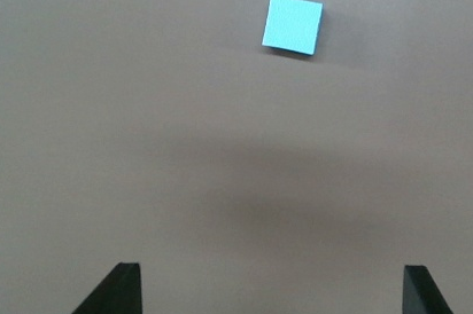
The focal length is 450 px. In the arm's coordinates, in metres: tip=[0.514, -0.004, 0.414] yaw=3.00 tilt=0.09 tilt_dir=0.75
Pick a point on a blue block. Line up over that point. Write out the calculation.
Blue block: at (293, 26)
Going straight down, the gripper lands at: (312, 101)
Gap right in the picture ~ -0.020 m
Gap up in the picture ~ 0.097 m
Picture right, in the arm's axes = (cos(yaw), sin(yaw)) = (cos(3.00), sin(3.00)) = (-0.990, 0.141)
Picture up, in the arm's axes = (-sin(yaw), cos(yaw)) = (-0.141, -0.990)
Move = gap right * picture right + gap up * picture up = -0.020 * (-0.990, 0.141) + 0.097 * (-0.141, -0.990) = (0.006, -0.099) m
Target = tip + move = (0.514, -0.004) + (0.006, -0.099) = (0.520, -0.103) m
Length of the move = sqrt(0.006**2 + (-0.099)**2) = 0.099 m
Lined up before moving (within 0.02 m)? 0.099 >= 0.02, so no
